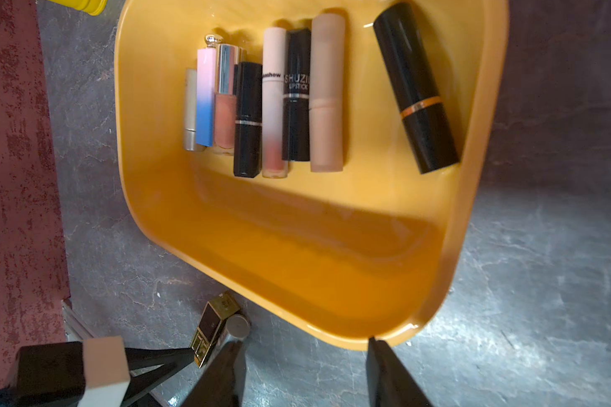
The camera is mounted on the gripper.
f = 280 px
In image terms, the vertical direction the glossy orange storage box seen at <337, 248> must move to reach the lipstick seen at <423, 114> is up.
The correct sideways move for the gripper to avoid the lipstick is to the left.
